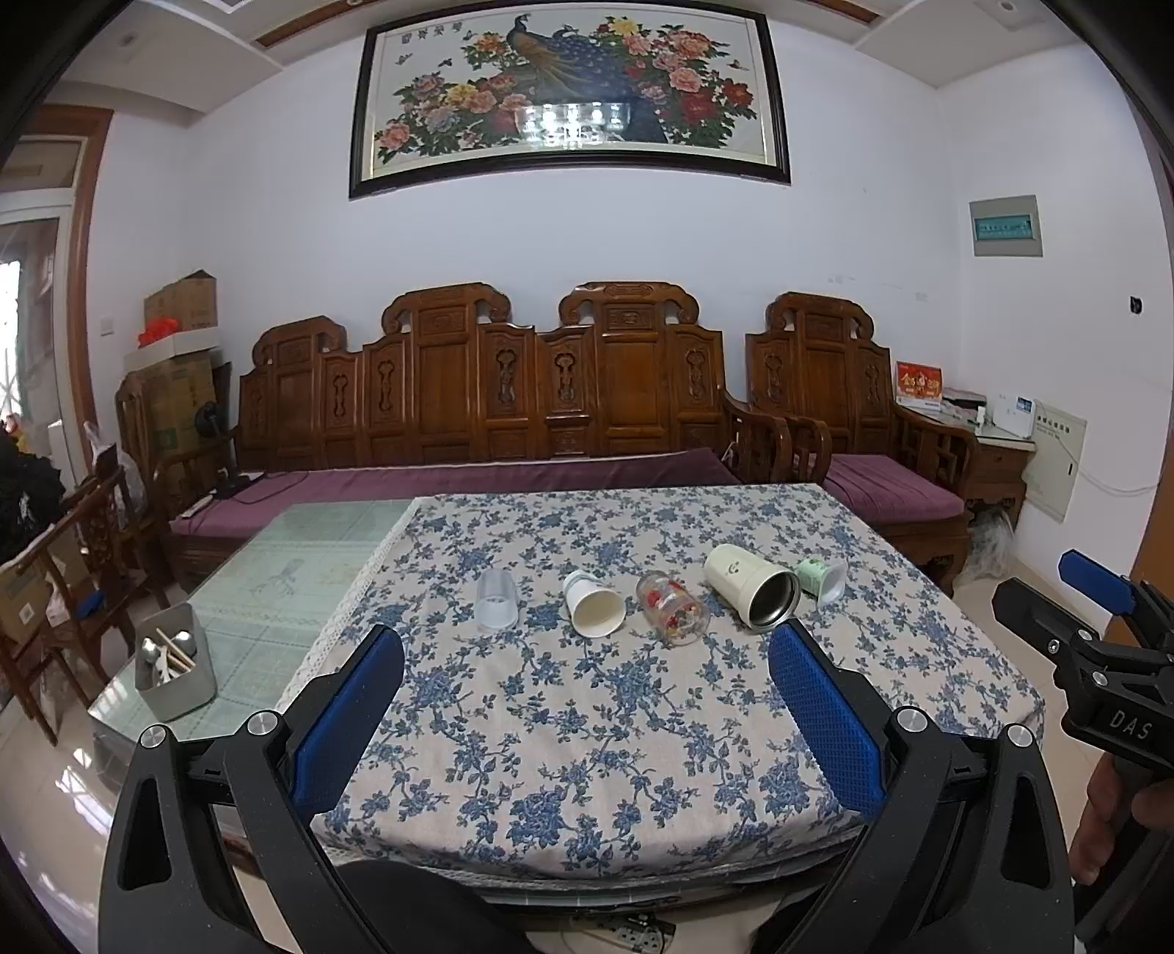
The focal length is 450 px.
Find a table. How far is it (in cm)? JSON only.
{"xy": [309, 573], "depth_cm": 71.3}
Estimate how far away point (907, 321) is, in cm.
156.0
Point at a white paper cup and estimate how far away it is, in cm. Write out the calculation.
Pixel: (593, 604)
Endpoints: (573, 629), (604, 586)
Span in the image = √((604 − 573)² + (629 − 586)²) = 53 px
Actual span ≈ 6.9 cm
Distance from the camera = focal length × actual span / span in the image = 450 × 6.9 / 53 = 58.6 cm
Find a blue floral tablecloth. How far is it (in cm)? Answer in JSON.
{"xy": [588, 720], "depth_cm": 44.1}
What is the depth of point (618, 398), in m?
1.636
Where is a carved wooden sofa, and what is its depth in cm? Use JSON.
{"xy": [514, 412], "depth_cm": 164.1}
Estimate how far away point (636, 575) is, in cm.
70.6
